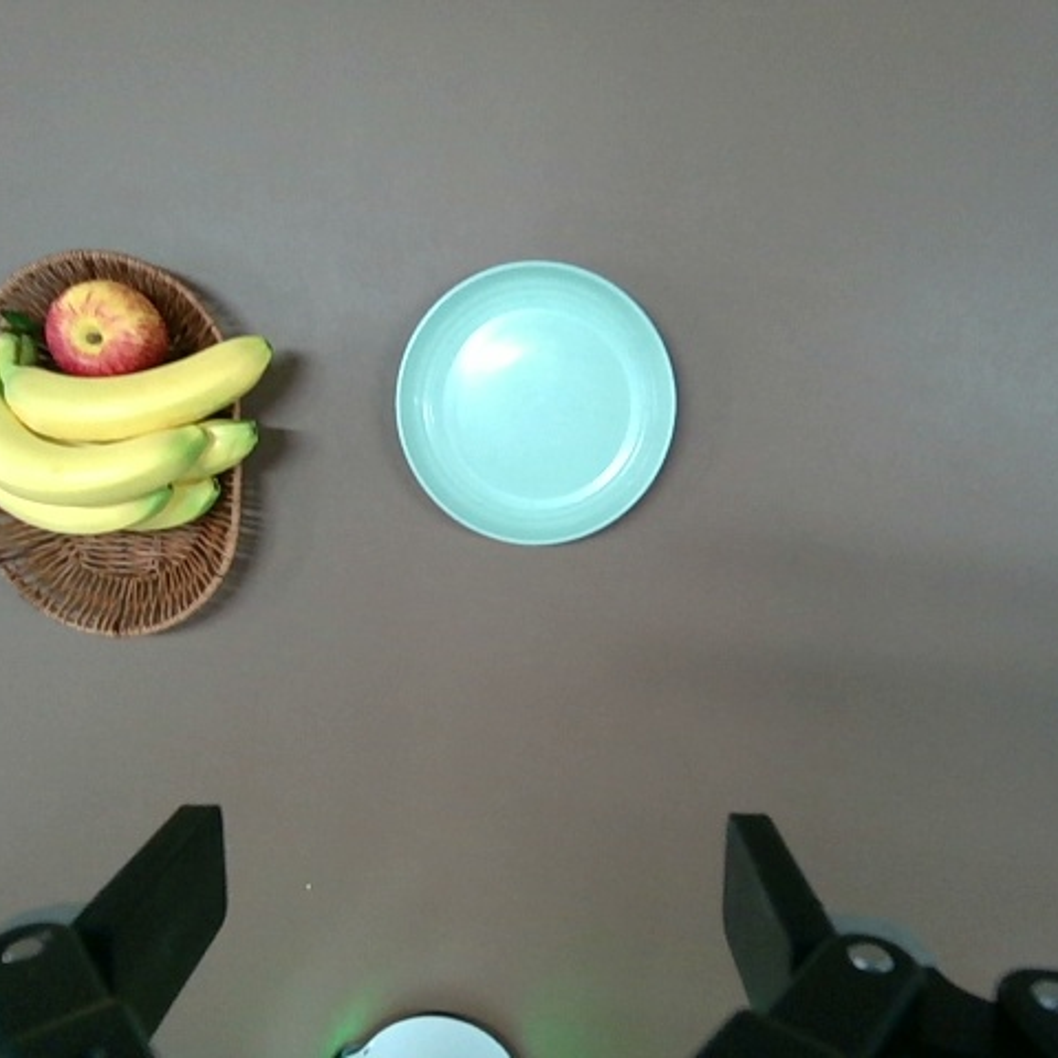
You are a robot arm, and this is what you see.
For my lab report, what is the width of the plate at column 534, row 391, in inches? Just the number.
7.8
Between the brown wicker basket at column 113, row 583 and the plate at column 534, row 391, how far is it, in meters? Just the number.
0.360
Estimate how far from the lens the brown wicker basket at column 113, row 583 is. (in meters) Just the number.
0.665
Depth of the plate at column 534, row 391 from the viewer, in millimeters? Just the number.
627
